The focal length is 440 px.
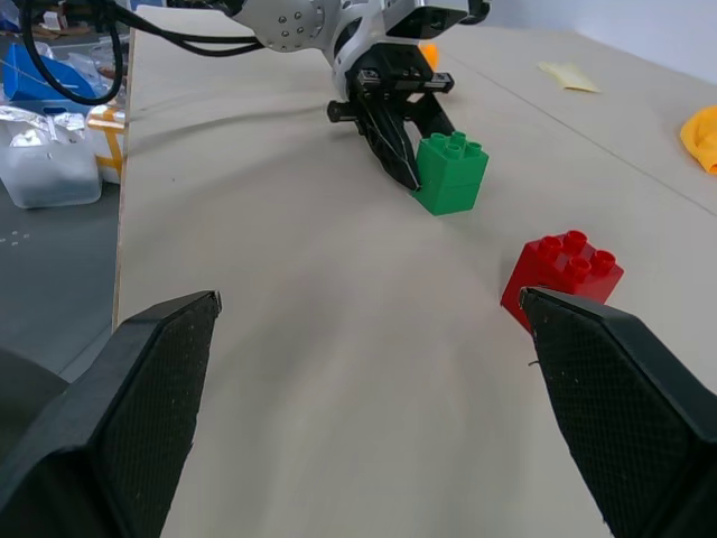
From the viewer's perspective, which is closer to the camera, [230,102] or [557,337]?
[557,337]

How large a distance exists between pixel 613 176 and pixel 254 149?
0.917 feet

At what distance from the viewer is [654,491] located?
6.1cm

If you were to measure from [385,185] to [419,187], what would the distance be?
2.6 cm

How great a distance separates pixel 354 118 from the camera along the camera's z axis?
0.328 meters

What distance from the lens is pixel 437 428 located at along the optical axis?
164mm

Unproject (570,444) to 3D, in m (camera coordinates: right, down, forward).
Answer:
(0.041, 0.033, 0.082)

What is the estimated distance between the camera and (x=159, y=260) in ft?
0.719

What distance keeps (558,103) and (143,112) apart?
1.365 feet

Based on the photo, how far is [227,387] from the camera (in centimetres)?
16.8

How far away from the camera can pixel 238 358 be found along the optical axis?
0.585 feet

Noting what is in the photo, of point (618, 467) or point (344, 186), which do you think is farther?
point (344, 186)

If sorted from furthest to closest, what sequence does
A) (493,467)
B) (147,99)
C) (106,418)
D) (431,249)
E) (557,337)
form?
1. (147,99)
2. (431,249)
3. (493,467)
4. (557,337)
5. (106,418)

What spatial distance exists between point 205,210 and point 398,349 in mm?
142

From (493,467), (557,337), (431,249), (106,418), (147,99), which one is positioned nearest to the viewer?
(106,418)

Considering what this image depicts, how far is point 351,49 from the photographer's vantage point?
1.010ft

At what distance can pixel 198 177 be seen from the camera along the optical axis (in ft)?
0.924

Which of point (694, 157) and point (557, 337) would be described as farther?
point (694, 157)

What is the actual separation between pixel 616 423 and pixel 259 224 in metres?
0.211

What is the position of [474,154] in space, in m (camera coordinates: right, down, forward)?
(0.073, -0.068, 0.265)

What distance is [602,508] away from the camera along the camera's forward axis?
7.2cm

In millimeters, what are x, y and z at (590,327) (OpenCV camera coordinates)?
(41, 10, 75)

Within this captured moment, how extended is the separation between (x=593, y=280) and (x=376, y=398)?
10.4 centimetres
